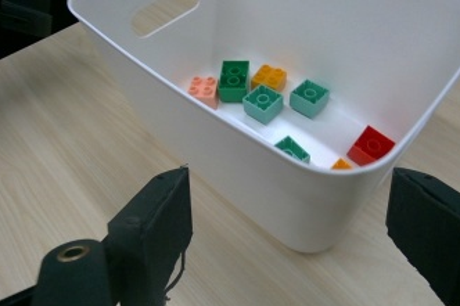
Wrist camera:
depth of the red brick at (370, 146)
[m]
0.290 meters
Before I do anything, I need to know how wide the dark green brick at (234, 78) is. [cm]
3.2 centimeters
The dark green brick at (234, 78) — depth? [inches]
13.4 inches
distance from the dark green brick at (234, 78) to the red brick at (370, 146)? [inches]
6.5 inches
